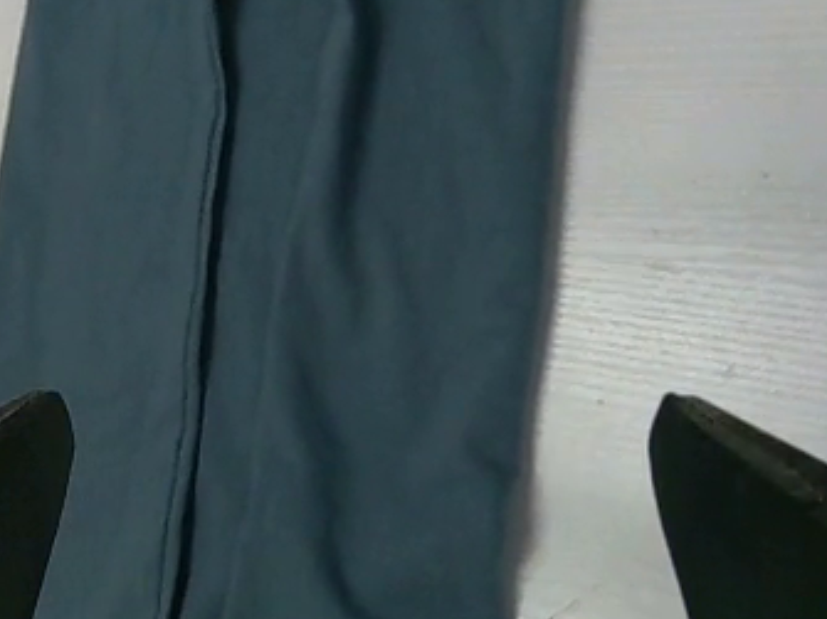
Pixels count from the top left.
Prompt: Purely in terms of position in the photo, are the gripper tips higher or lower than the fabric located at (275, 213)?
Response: Lower

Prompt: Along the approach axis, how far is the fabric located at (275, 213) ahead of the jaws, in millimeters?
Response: 168 millimeters

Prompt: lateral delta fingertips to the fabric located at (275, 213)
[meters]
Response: Left by 0.031 meters

